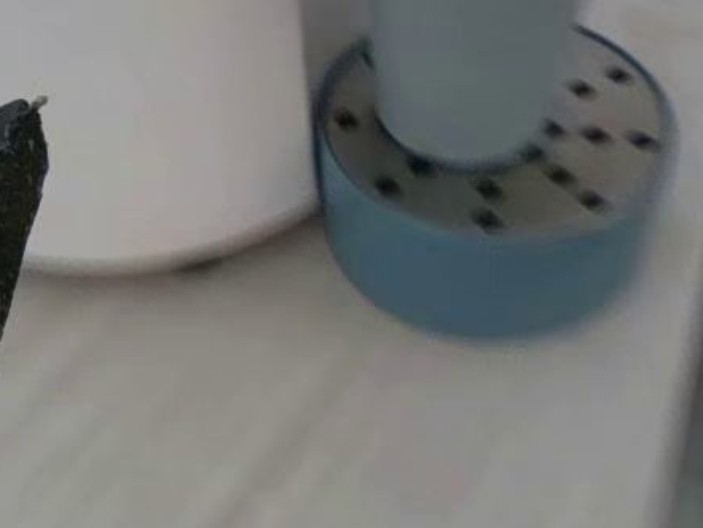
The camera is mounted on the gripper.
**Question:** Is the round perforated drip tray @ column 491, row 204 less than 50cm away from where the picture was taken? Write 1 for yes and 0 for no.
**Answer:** 1

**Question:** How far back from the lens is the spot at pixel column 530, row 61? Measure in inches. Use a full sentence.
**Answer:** Seen from the camera, the spot at pixel column 530, row 61 lies at a depth of 12.3in.

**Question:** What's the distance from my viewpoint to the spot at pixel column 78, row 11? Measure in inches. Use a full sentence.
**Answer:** The spot at pixel column 78, row 11 sits 11.2in from the camera.

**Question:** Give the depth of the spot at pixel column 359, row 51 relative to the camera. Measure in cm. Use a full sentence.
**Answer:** From where the picture was taken, the spot at pixel column 359, row 51 is about 37.2cm away.

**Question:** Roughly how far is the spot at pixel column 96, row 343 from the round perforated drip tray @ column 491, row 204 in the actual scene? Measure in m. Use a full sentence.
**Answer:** Going straight from the spot at pixel column 96, row 343 to the round perforated drip tray @ column 491, row 204 covers 0.142m.

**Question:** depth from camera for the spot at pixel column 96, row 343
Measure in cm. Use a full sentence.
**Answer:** The distance from the camera to the spot at pixel column 96, row 343 is 35.8cm.

